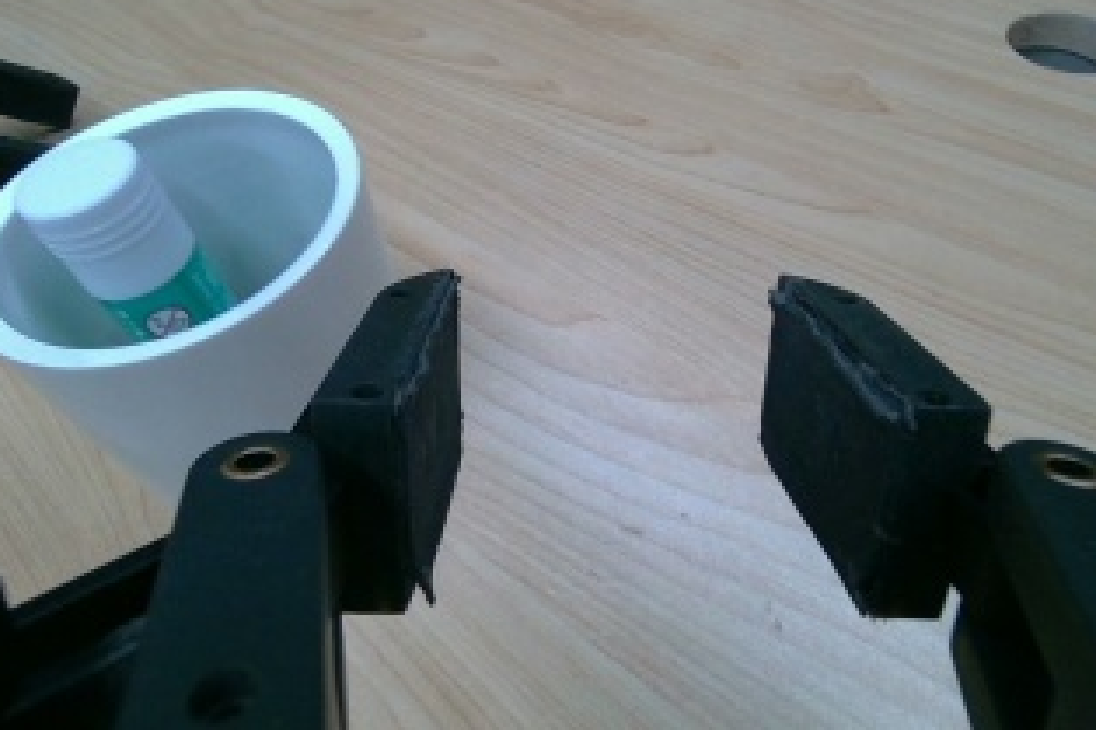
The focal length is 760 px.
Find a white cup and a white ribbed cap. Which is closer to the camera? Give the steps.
White cup: at (249, 155), depth ≈ 19.7 cm
White ribbed cap: at (95, 207), depth ≈ 15.1 cm
Comparison: 15.1 < 19.7
Closer: white ribbed cap
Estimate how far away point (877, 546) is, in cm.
7.8
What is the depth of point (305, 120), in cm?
18.0
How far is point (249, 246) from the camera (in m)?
0.213
